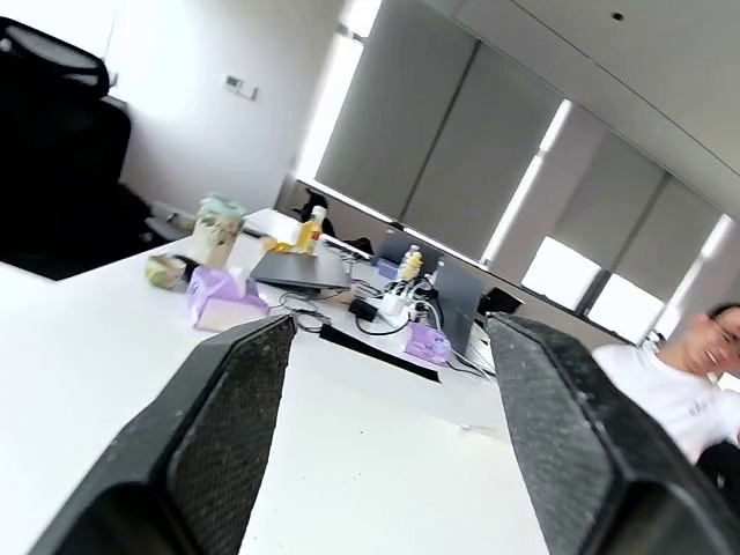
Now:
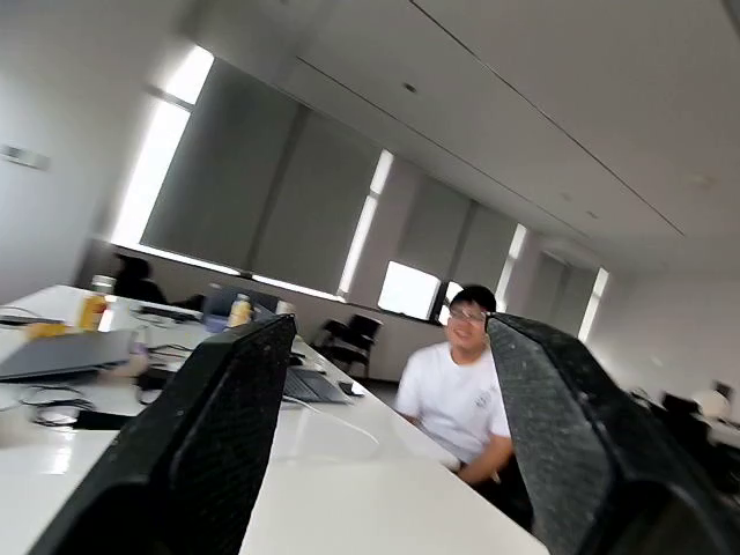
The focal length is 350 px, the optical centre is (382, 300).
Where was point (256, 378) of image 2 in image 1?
on the gripper
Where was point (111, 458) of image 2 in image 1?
on the gripper
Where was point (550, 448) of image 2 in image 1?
on the gripper
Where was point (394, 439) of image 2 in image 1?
hidden
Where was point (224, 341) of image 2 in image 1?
on the gripper
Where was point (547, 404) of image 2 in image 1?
on the gripper
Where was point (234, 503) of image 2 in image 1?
on the gripper
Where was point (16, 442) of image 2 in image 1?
hidden
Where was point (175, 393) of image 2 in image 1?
on the gripper
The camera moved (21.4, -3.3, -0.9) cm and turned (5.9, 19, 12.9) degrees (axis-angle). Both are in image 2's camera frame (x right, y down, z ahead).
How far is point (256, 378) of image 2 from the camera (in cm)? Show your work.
In image 1: it moves with the camera, so can't triangulate
Depth ≈ 7.6 cm
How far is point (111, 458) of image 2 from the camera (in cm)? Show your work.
In image 1: it moves with the camera, so can't triangulate
Depth ≈ 5.0 cm
